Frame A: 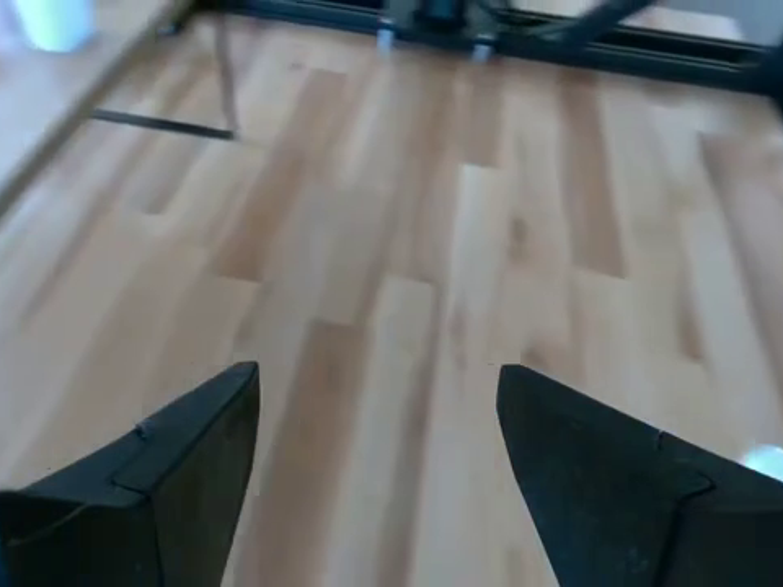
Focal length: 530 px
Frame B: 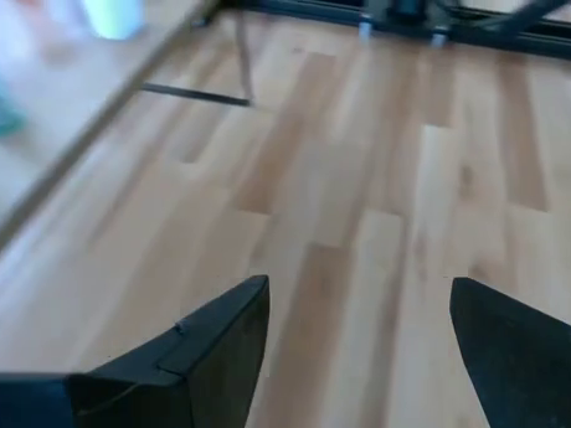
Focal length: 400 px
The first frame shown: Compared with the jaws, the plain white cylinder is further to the left in the image.
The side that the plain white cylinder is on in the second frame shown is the left.
